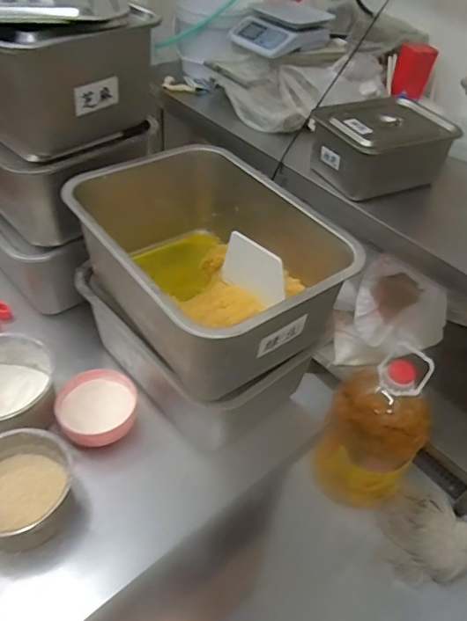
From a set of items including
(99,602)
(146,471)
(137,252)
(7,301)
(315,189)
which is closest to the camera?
(99,602)

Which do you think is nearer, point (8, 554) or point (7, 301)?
point (8, 554)

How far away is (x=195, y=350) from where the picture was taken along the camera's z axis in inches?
20.84

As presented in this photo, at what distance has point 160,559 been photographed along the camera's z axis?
24.97 inches

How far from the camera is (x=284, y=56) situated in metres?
1.45

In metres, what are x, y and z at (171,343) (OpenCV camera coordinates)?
(-0.071, 0.038, 0.563)

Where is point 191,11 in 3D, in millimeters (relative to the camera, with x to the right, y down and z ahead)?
(-149, -1066, 1764)

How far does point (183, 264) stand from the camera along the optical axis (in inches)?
29.63

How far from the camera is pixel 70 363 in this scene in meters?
0.79

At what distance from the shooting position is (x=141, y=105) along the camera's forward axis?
2.492ft

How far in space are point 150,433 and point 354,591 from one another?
104.0 cm

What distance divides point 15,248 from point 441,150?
39.92 inches

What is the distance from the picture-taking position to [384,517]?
1.42 metres

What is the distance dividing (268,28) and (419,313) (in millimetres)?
941

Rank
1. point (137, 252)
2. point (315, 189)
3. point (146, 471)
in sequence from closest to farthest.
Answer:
point (146, 471) → point (137, 252) → point (315, 189)

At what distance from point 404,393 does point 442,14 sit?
1241 millimetres

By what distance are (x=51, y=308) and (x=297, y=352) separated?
446mm

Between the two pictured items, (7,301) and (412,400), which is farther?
(412,400)

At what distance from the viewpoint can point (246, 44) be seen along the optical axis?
4.727 ft

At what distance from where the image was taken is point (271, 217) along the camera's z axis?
735mm

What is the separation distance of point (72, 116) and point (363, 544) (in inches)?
53.22

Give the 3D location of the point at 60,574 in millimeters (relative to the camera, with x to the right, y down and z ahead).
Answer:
(-206, 315, 589)
